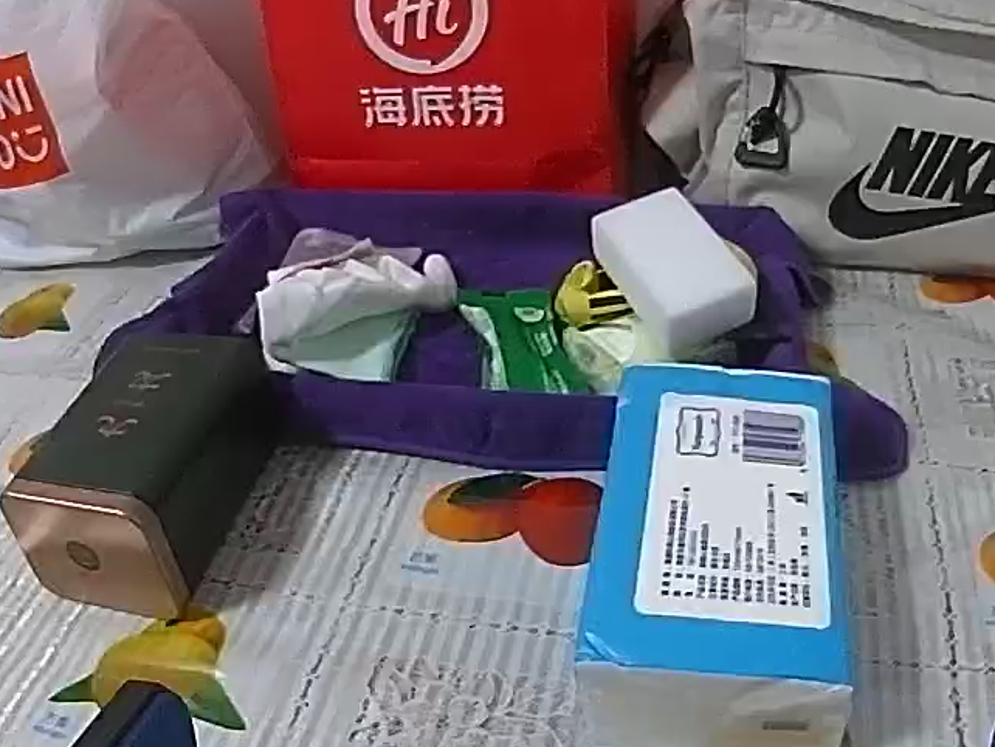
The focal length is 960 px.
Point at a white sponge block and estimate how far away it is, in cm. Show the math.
Pixel: (682, 279)
Edge pixels: (624, 293), (726, 244)
Size in pixels = sqrt((726 - 624)^2 + (293 - 244)^2) = 113 px
Real size: about 5.5 cm
Depth = focal length * real size / size in pixels = 960 * 5.5 / 113 = 46.7 cm
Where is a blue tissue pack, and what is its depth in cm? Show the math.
Pixel: (716, 622)
Edge pixels: (592, 553), (844, 575)
Size in pixels = sqrt((844 - 592)^2 + (575 - 553)^2) = 253 px
Real size: about 8.6 cm
Depth = focal length * real size / size in pixels = 960 * 8.6 / 253 = 32.6 cm
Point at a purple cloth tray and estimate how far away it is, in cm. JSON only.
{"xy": [501, 236], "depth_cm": 59.8}
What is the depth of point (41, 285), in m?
0.596
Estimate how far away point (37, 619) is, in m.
0.367
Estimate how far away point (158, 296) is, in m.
0.576
